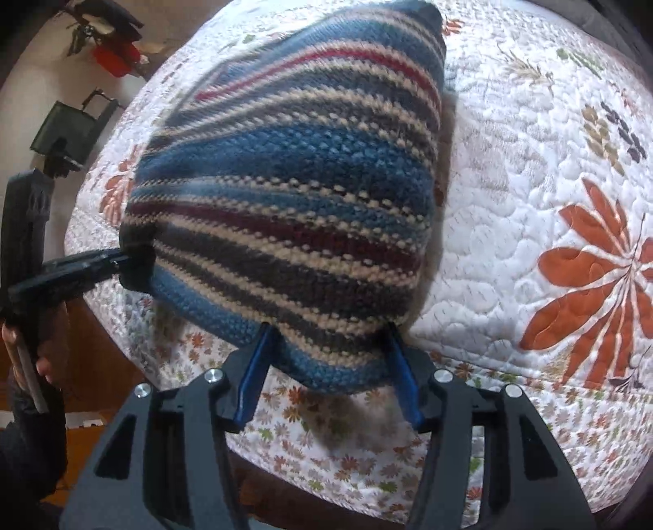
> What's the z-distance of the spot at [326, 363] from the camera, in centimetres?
10.4 centimetres
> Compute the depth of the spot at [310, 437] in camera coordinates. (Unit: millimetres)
147 millimetres
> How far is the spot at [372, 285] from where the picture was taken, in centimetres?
10.1 centimetres
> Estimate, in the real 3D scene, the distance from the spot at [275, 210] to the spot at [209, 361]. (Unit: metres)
0.148 metres
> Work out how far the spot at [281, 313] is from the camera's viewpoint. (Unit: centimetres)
11.2 centimetres
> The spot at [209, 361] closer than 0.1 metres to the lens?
nope
